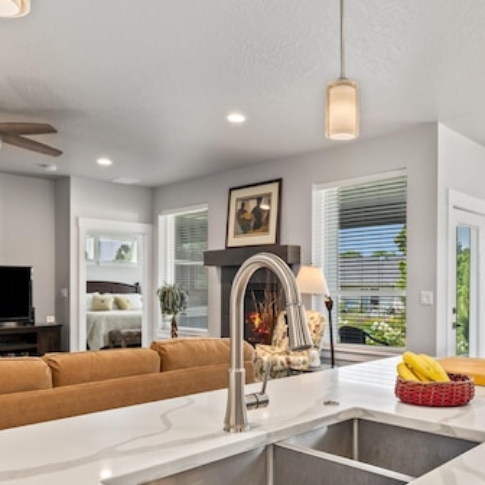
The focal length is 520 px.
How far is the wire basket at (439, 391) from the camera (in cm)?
147.8
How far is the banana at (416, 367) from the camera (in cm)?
155.4
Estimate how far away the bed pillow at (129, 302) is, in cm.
706.2
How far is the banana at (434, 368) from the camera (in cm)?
154.8
